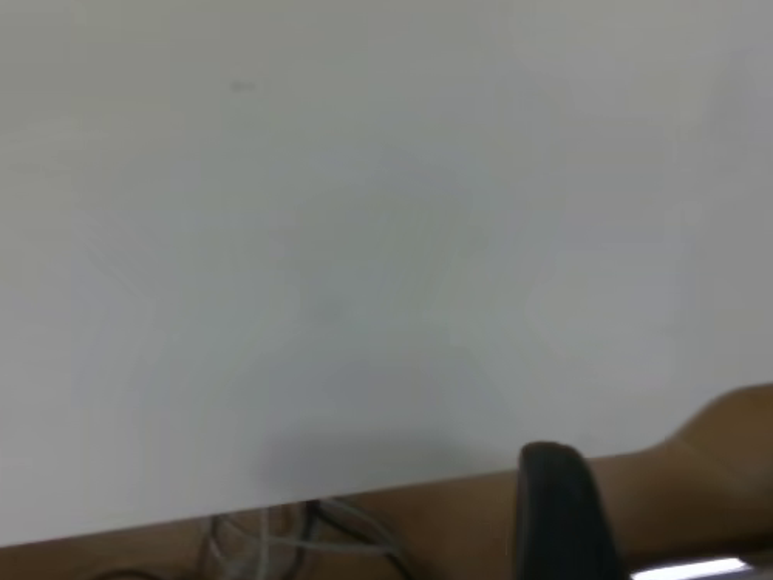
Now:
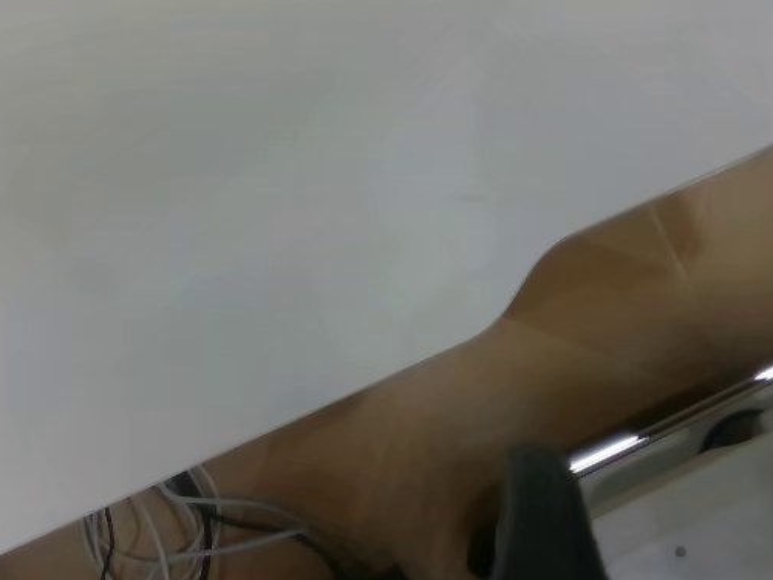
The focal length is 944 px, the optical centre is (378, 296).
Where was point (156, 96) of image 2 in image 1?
[413, 173]
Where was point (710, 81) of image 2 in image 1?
out of view
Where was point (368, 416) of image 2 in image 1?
hidden
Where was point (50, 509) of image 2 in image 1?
[238, 495]
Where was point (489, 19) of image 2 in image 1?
[721, 175]
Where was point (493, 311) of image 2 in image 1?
[658, 434]
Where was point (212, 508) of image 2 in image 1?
[319, 505]
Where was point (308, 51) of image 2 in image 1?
[552, 165]
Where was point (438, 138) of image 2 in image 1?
[647, 268]
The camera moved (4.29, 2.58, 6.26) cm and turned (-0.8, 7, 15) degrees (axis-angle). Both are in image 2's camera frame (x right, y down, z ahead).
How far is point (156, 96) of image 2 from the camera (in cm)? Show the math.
Same point in image 1: (413, 173)
Lens distortion: small
Corrected for the turn = (413, 173) rotated by (0.8, -7, -15) degrees = (264, 169)
Parallax in x = 264 - 156 = 108 px
Pixels from centre = 264 - 378 = -114 px
Depth = (focal length * move right - pixels from centre * move ahead) / parallax = (944 * 4.29 - (-114) * 6.26) / 108 = (4049.76 - (-713.64)) / 108 = 4763.4 / 108 = 44.1 cm
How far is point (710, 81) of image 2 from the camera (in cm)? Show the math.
Same point in image 1: out of view, so can't triangulate
Estimated depth ≈ 45.7 cm
